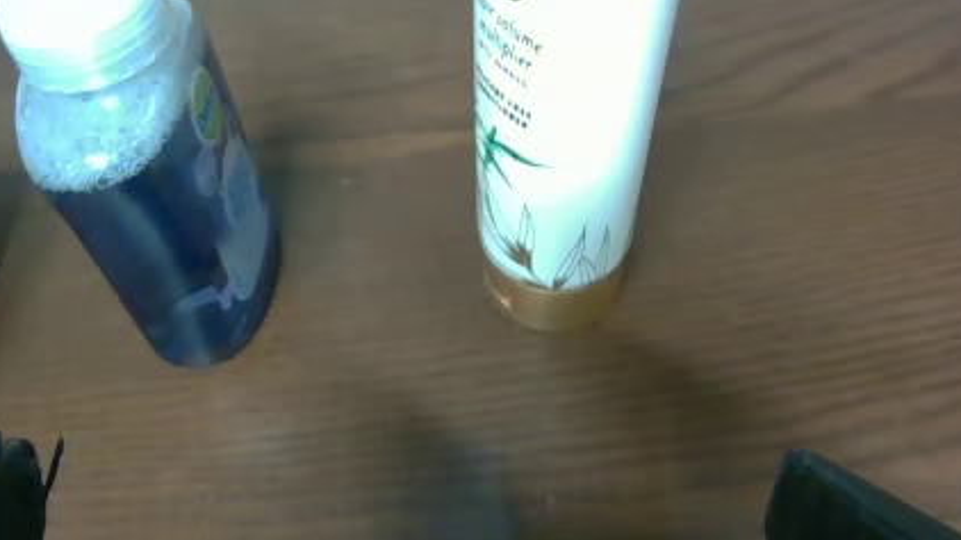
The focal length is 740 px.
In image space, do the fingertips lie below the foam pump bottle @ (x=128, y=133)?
yes

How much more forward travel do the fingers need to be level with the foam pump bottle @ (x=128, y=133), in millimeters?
111 millimeters

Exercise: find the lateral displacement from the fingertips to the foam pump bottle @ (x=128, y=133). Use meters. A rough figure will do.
left 0.07 meters

